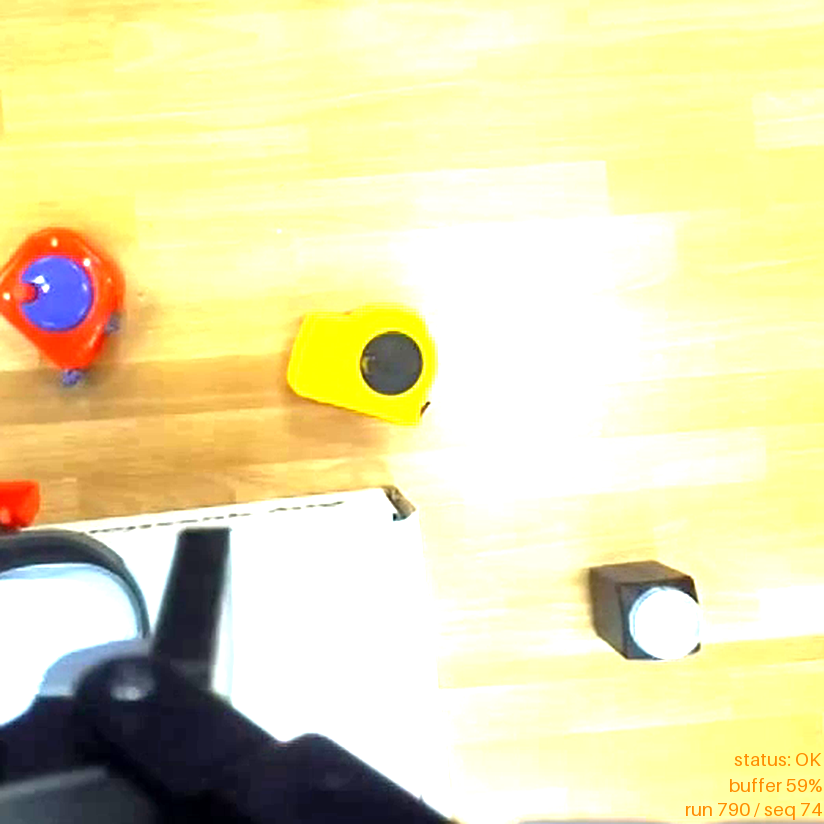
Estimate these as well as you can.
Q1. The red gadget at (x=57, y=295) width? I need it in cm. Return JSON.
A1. {"value_cm": 6}

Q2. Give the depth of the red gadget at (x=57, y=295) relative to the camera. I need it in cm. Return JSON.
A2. {"value_cm": 52}

